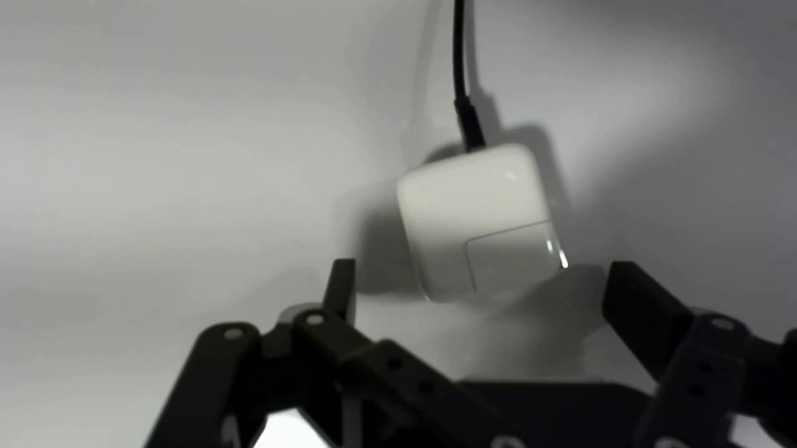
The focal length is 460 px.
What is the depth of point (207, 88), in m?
0.18
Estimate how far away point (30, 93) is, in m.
0.19
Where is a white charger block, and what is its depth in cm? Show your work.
Position in the image: (485, 249)
Edges: (408, 242), (547, 206)
Size in pixels = √((547 - 408)² + (242 - 206)²) = 144 px
True size ≈ 4.5 cm
Distance = focal length × true size / size in pixels = 460 × 4.5 / 144 = 14.4 cm
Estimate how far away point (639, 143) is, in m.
0.17
